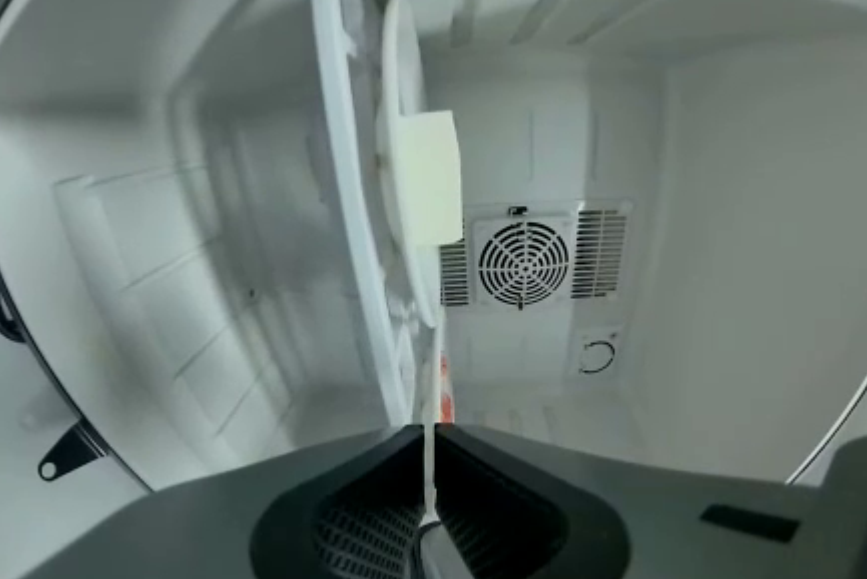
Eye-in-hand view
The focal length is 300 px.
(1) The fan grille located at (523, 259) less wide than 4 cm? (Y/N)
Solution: N
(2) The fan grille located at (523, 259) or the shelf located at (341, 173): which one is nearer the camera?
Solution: the shelf
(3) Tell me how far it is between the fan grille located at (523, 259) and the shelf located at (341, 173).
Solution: 0.208 m
